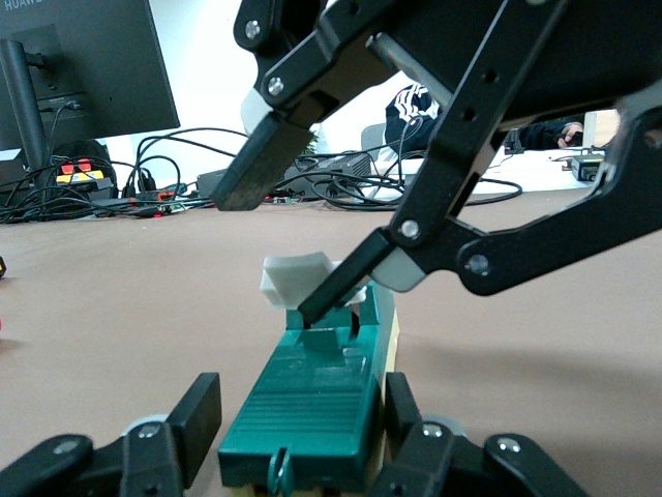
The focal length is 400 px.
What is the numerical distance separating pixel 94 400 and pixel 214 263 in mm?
207

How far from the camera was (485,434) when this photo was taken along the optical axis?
15.0cm

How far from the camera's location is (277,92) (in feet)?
0.45

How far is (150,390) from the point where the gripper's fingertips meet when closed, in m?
0.09

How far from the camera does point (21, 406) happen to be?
0.20 metres

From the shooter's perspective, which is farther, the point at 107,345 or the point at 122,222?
the point at 122,222

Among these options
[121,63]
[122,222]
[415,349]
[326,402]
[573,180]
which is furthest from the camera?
[121,63]

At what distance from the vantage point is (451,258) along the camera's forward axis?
11.4cm

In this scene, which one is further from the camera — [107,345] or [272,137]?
[107,345]

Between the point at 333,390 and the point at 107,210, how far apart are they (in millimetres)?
767

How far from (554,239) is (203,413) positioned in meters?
0.12

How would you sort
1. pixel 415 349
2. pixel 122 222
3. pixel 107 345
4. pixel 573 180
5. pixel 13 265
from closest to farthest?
pixel 415 349, pixel 107 345, pixel 13 265, pixel 573 180, pixel 122 222

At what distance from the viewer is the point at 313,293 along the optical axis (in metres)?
0.14

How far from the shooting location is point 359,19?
11.7 centimetres

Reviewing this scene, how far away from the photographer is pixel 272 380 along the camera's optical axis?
0.14 meters

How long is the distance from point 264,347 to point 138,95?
0.77 m

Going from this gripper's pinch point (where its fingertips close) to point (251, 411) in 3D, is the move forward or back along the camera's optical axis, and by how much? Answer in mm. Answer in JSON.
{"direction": "back", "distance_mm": 35}

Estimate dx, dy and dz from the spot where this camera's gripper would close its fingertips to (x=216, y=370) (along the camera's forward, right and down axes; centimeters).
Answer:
(4.7, -5.2, -0.1)

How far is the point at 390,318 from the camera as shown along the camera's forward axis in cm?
19.4

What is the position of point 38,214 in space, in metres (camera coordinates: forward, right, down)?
(0.784, -0.583, -0.076)

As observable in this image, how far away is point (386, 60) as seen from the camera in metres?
0.13

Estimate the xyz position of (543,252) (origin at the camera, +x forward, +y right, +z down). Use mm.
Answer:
(103, 54, 0)

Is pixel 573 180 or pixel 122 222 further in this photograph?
pixel 122 222

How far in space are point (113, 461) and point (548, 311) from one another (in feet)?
0.74

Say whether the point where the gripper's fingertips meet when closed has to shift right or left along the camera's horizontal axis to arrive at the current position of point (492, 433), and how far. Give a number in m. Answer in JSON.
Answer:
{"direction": "right", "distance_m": 0.070}

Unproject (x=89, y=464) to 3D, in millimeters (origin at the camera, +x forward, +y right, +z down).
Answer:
(103, -63, 55)

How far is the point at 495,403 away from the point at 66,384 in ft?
0.71
